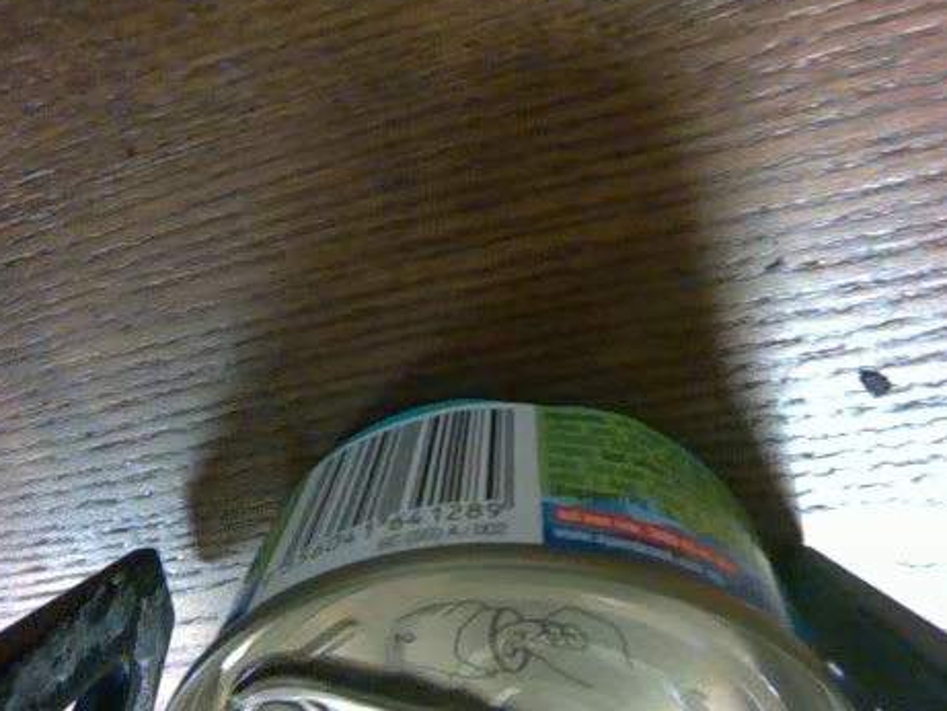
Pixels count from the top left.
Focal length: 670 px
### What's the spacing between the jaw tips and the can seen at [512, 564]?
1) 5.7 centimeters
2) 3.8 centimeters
2) 3.8 centimeters

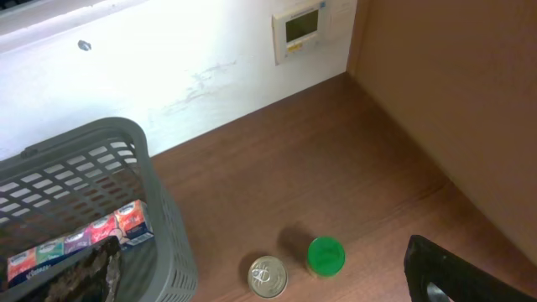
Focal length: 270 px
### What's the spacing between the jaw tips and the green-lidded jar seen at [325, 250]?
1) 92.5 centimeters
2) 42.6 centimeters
2) 42.6 centimeters

